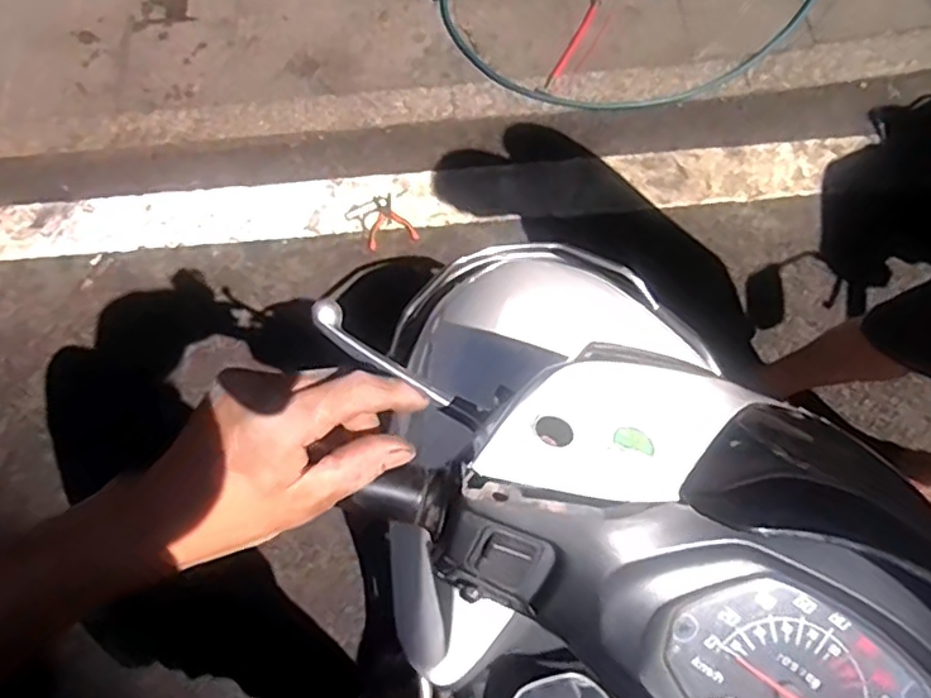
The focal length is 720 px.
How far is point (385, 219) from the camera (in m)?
1.69
